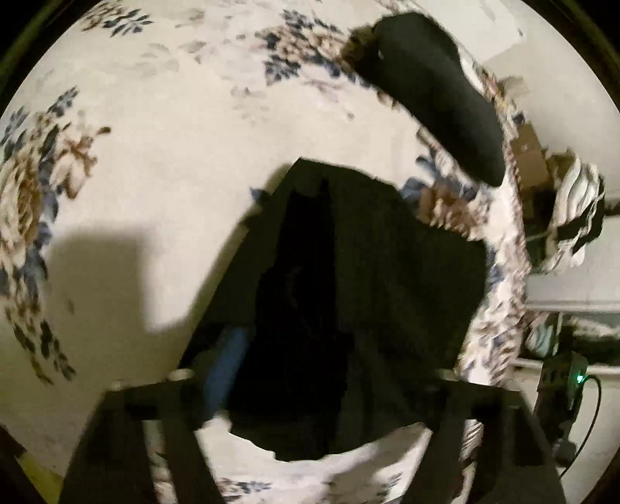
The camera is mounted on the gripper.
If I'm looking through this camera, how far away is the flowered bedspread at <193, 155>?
5.9 in
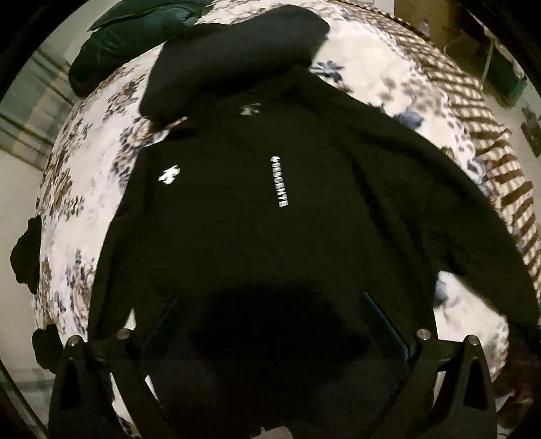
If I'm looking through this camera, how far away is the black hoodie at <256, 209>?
7.5 in
